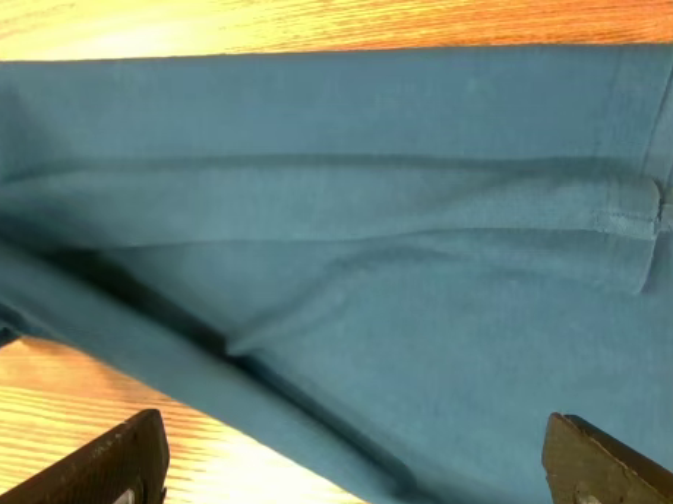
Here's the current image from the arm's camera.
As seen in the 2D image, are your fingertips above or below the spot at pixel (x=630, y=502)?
Above.

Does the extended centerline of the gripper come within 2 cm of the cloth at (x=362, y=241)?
No.

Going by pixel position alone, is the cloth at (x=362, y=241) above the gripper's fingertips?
Yes.

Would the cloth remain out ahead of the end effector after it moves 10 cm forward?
Yes.

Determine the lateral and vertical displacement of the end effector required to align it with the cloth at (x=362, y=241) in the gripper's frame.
Left: 0.4 cm, down: 3.9 cm.

